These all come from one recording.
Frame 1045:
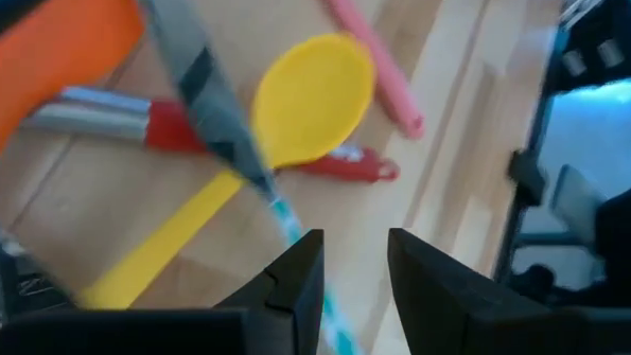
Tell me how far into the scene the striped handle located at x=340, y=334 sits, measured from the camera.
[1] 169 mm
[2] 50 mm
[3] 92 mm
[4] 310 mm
1
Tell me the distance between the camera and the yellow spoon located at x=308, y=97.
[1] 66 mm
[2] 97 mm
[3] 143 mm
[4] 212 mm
3
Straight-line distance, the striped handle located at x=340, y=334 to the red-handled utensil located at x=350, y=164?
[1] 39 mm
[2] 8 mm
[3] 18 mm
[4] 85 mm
4
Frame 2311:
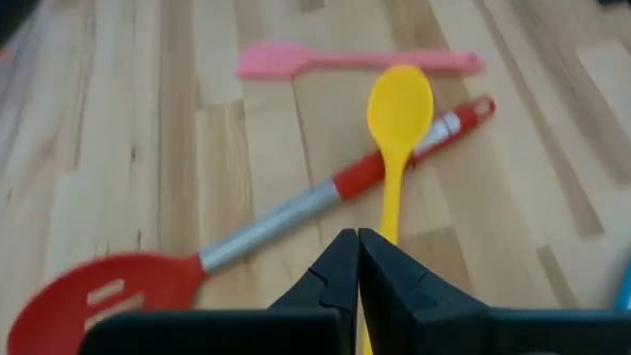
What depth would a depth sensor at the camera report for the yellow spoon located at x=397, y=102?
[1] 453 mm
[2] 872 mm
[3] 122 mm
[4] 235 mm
4
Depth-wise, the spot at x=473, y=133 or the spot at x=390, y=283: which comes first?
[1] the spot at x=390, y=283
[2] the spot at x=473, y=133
1
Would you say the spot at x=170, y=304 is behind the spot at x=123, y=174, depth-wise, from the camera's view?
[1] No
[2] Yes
1
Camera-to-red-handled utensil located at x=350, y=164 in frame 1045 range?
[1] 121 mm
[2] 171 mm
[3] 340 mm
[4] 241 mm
2
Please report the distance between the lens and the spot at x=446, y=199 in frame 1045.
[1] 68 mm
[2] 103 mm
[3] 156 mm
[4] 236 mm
4
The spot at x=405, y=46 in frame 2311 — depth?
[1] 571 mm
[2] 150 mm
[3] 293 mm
3
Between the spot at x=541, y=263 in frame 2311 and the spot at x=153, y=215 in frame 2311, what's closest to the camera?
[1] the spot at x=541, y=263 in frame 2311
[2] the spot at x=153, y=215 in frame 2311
1
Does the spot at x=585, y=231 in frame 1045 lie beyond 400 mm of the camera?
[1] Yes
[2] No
1
